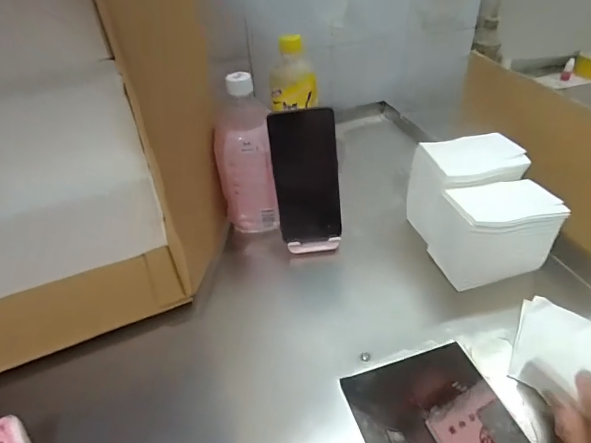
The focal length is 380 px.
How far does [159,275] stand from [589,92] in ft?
3.701

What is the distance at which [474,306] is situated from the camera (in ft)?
1.403

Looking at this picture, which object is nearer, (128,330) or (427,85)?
(128,330)

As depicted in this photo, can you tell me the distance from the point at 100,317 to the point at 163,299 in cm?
11.4

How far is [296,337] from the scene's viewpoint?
488 mm

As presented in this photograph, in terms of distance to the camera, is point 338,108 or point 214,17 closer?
point 214,17

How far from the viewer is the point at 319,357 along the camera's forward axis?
1.567ft

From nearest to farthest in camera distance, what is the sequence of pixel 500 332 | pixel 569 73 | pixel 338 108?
pixel 500 332 < pixel 338 108 < pixel 569 73

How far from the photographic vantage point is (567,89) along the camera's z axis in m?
0.935

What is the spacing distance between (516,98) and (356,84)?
0.331m

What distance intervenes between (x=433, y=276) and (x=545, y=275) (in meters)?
0.124

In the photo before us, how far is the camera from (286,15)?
2.096 ft

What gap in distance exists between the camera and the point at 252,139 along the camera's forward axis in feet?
1.480

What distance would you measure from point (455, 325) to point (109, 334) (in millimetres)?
368

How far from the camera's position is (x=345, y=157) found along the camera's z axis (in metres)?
0.693

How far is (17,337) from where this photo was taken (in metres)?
0.429

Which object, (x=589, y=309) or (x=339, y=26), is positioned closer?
(x=589, y=309)

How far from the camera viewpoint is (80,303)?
46.2 cm

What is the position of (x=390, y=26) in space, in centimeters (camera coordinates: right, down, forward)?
(17.5, -35.9, 70.3)

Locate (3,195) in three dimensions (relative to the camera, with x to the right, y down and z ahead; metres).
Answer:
(-0.419, -0.038, 0.549)

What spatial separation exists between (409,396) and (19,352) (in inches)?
17.97

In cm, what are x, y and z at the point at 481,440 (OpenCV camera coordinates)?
(20.5, 24.2, 42.1)

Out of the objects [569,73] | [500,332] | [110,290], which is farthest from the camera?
[569,73]
